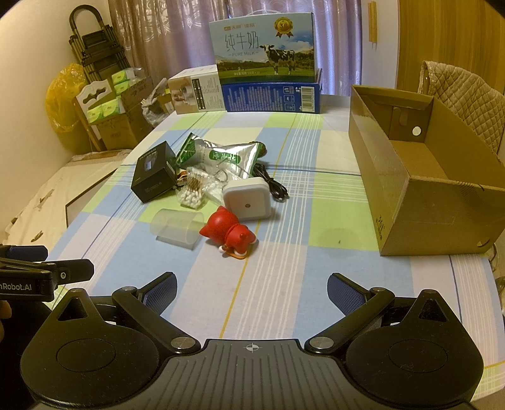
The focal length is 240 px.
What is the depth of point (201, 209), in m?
0.389
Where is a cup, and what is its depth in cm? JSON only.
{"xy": [174, 226], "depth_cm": 32.9}
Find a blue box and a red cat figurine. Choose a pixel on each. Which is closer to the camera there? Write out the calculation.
Blue box: pixel (286, 97), depth ≈ 58.3 cm
Red cat figurine: pixel (223, 228), depth ≈ 30.6 cm
Comparison: 30.6 < 58.3
Closer: red cat figurine
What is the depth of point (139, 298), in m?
0.085
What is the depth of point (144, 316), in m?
0.068
